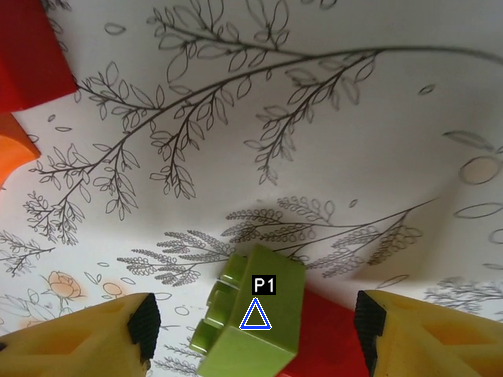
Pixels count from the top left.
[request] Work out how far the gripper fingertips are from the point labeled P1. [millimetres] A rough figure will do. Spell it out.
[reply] Eleven millimetres.
